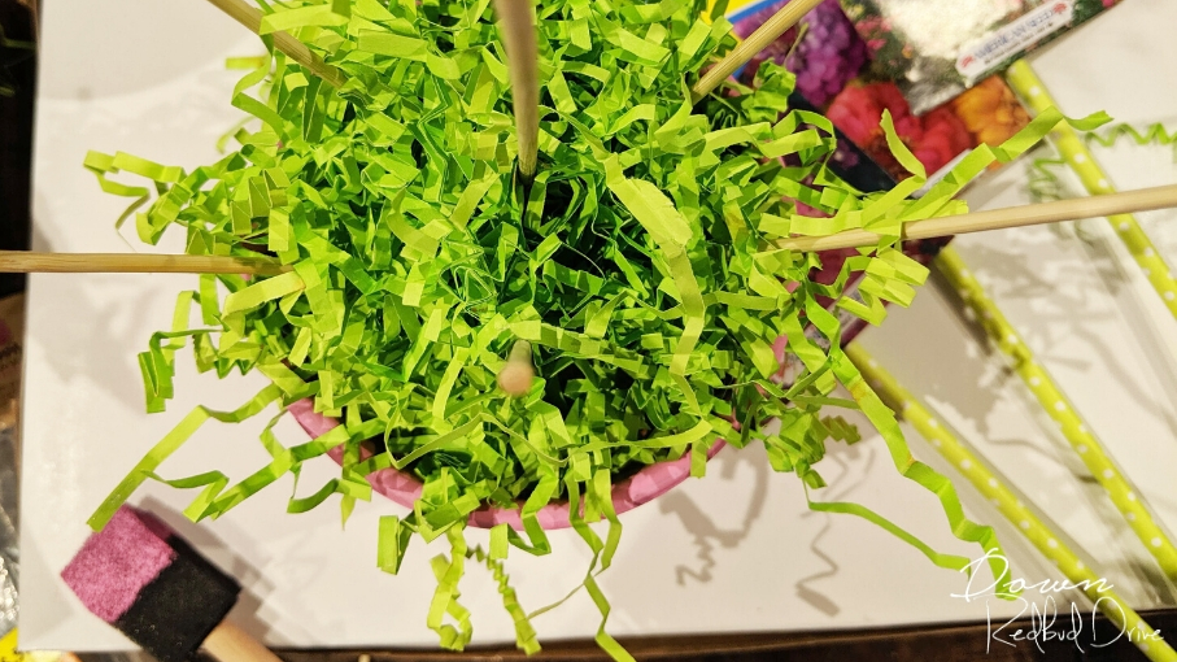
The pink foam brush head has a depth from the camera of 12.0 inches.
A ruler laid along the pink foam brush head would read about 1.9 inches.
